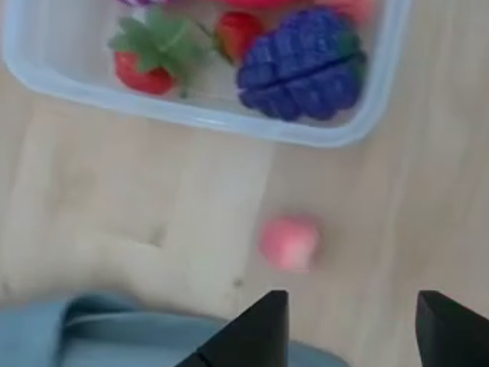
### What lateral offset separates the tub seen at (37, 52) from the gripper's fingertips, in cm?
Probably 13.7 cm to the left.

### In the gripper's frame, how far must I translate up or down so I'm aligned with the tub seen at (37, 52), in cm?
The up/down offset of the tub seen at (37, 52) from the tool axis, in the gripper's frame, is 5.9 cm up.

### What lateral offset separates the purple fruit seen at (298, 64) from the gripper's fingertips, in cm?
Probably 1.7 cm to the left.

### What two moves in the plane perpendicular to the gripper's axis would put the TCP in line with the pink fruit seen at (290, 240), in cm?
Move 2.2 cm to the left and 3.1 cm down.

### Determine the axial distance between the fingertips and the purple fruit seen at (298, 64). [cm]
About 11.8 cm along the axis.

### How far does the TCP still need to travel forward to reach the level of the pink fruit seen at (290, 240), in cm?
Close to 12.8 cm.

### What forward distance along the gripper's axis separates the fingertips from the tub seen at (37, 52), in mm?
135 mm in the pointing direction.

